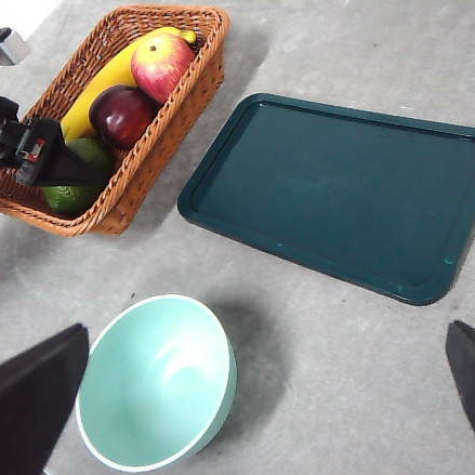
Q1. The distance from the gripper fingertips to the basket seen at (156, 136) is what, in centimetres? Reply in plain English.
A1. Distance from the claw tips to the basket seen at (156, 136) is estimated at 36.9 cm.

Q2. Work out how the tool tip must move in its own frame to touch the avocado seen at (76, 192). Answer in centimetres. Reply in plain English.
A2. In the end effector's own frame, reaching the avocado seen at (76, 192) takes a move of 18.4 cm left, 7.3 cm down and 34.5 cm forward.

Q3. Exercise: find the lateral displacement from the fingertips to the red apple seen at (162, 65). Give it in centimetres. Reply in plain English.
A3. In the left-right direction, the red apple seen at (162, 65) is displaced from the claw by 10.6 cm left.

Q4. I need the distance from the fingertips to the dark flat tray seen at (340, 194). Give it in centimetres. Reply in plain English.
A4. Right now, the dark flat tray seen at (340, 194) is 31.5 cm from the gripper tips.

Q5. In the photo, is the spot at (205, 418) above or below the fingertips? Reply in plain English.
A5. The spot at (205, 418) appears below the fingertips in the photo.

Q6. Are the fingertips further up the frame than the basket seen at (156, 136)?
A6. No.

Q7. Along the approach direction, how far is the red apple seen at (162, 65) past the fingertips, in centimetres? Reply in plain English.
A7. Ignoring sideways offset, the red apple seen at (162, 65) is ahead of the fingertips along the gripper's pointing direction by 41.8 cm.

